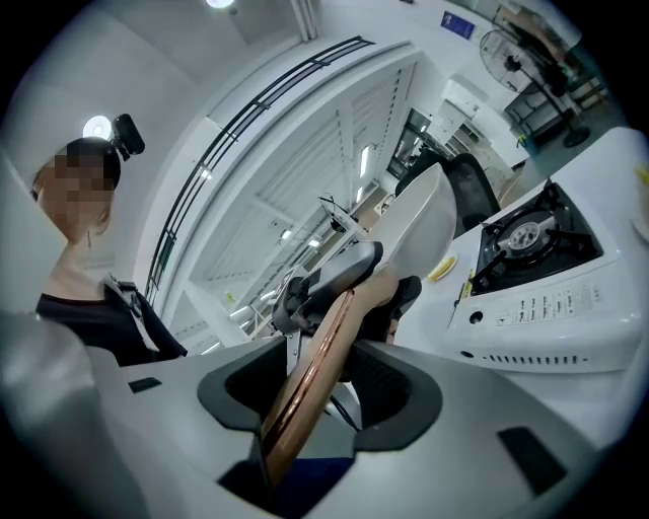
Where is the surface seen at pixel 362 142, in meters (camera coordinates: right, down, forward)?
(0.974, -2.837, 2.991)

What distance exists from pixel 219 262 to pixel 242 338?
1481mm

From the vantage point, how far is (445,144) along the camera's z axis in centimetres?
208.9

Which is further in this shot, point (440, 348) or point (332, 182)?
point (332, 182)

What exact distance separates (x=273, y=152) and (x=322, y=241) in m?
3.06

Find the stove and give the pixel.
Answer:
(528, 244)

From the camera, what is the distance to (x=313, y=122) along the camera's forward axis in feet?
4.80

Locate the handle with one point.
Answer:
[314, 374]

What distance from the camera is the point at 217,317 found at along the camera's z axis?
1838 millimetres

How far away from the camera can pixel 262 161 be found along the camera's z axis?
1462mm

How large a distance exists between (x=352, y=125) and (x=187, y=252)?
3.25 metres

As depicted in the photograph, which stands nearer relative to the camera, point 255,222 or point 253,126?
point 253,126

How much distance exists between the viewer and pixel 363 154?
9.354 ft

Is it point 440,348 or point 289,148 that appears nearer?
point 440,348

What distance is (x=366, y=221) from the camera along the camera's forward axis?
4.41m

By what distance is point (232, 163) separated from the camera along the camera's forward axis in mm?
1432

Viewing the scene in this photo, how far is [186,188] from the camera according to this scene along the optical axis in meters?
1.79

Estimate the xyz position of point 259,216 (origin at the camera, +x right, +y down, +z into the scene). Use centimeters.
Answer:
(-107.5, -81.7, 250.5)

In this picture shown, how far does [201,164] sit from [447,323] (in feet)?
10.15
